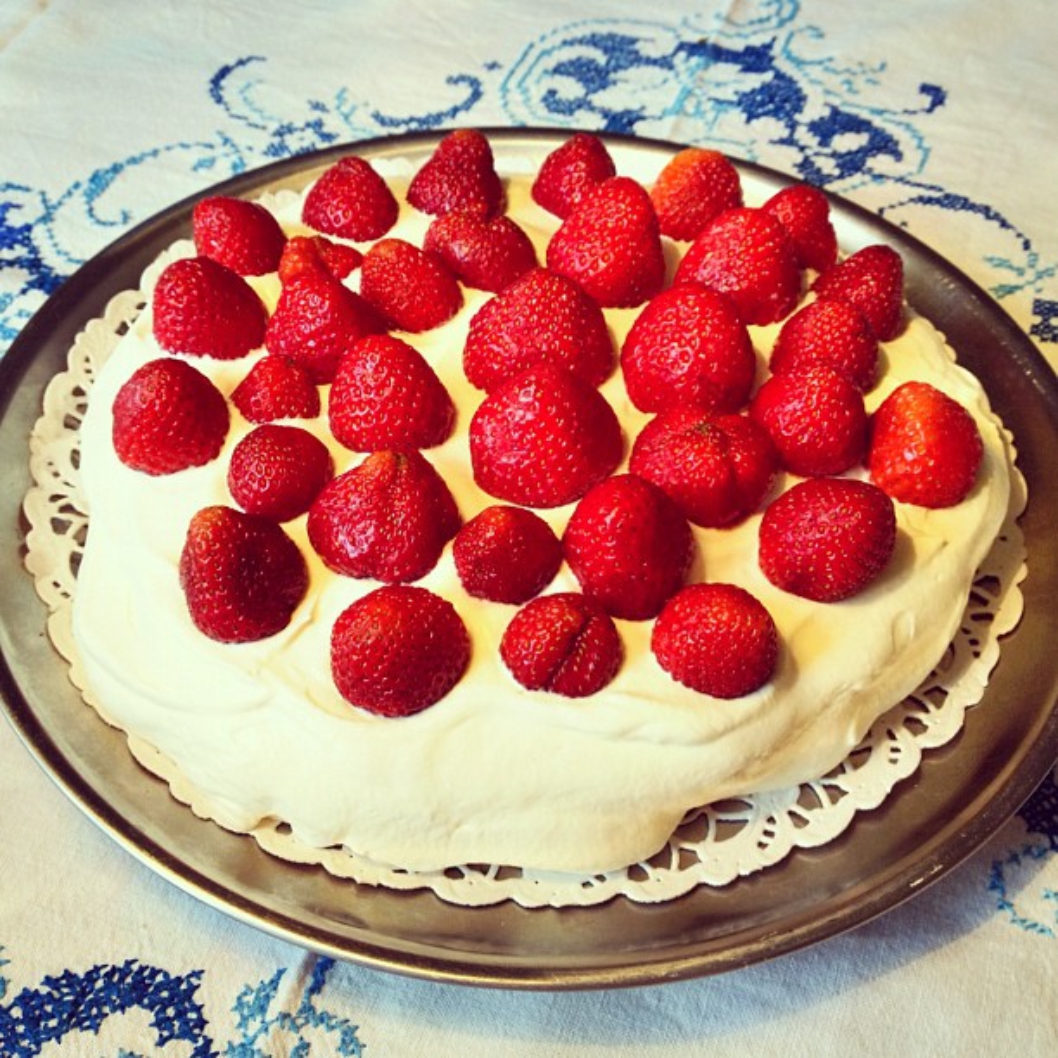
Taking depth into account, what's the distance between the red strawberry seen at (543,438) and the strawberry seen at (384,519)? Round it. Spell it out. five centimetres
Any idea how far the lace doily seen at (695,839) is from the spot at (291,754)? Round it. Spell it out. eleven centimetres
how far is the spot at (135,548) from the cake seen at (488,718) in real life
Round it. Spell it out. twelve centimetres
